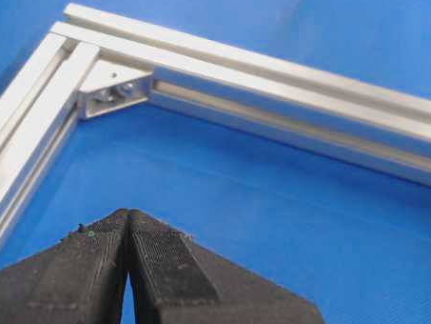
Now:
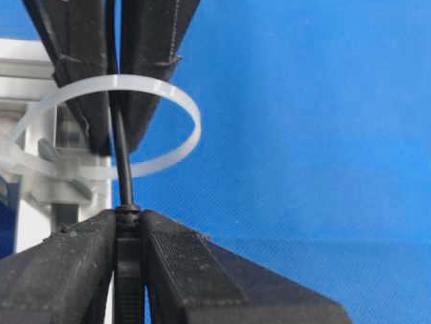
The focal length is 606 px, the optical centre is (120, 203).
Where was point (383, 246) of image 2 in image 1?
out of view
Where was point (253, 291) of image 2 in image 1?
on the gripper
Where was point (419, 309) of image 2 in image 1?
out of view
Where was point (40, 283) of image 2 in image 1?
on the gripper
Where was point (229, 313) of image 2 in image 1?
on the gripper
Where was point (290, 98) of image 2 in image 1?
out of view
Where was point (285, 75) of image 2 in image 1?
out of view
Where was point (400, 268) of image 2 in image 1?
out of view
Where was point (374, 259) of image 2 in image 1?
out of view
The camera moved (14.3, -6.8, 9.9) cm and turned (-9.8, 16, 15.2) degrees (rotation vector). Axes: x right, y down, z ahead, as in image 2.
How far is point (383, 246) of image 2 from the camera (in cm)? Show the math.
Same point in image 1: out of view, so can't triangulate
Depth ~ 23.2 cm
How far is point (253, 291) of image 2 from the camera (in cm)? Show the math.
Same point in image 1: it moves with the camera, so can't triangulate
Depth ~ 8.2 cm
